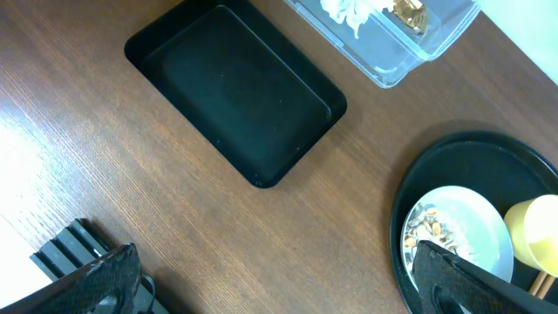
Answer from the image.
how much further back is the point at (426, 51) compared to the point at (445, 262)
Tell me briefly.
Estimated 341 mm.
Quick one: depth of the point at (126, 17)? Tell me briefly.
Its depth is about 409 mm.
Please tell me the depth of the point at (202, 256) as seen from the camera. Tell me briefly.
Roughly 366 mm.
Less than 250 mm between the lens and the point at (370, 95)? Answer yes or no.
No.
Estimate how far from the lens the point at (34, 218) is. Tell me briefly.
The point at (34, 218) sits about 339 mm away.
